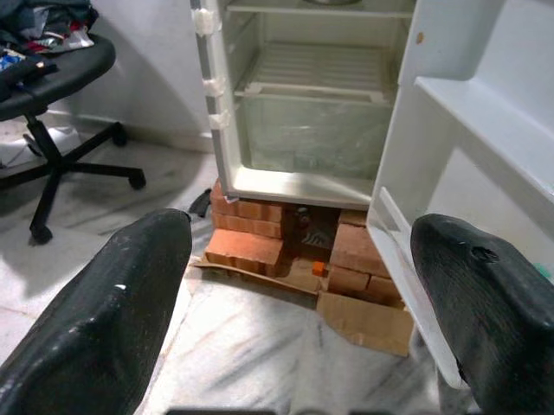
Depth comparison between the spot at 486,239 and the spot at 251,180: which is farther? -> the spot at 251,180
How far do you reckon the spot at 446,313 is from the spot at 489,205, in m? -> 0.417 metres
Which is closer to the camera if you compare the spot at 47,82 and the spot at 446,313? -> the spot at 446,313
